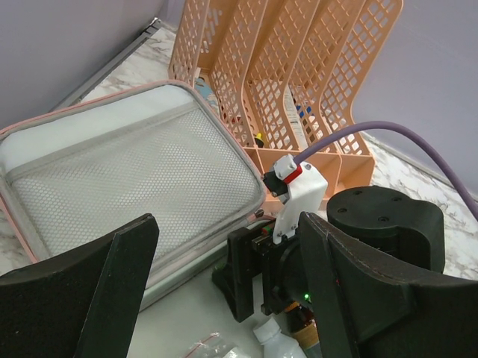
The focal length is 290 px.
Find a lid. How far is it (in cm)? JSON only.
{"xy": [264, 332], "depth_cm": 33.6}
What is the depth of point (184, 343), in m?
0.326
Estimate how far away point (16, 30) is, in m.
0.328
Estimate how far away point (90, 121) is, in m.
0.332
